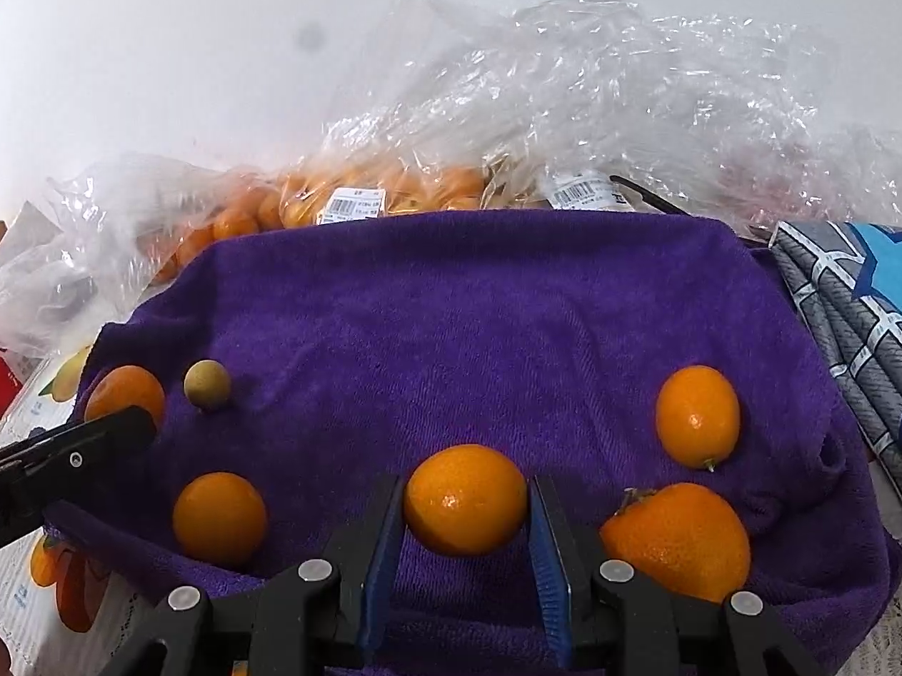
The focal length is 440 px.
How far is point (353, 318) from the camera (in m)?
0.229
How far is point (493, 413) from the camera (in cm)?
17.3
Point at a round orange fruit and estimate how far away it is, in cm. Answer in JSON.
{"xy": [219, 520], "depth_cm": 11.9}
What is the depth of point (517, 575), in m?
0.125
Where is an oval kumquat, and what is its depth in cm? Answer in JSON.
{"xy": [698, 415], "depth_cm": 12.9}
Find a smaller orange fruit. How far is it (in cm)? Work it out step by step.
Position in the image: (464, 500)
Endpoints: (403, 501), (528, 501)
Size in pixels = 528 - 403 = 125 px
Real size ≈ 3.1 cm
Distance = focal length · real size / size in pixels = 440 · 3.1 / 125 = 10.9 cm
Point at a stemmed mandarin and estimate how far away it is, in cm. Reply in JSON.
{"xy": [679, 545], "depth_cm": 8.9}
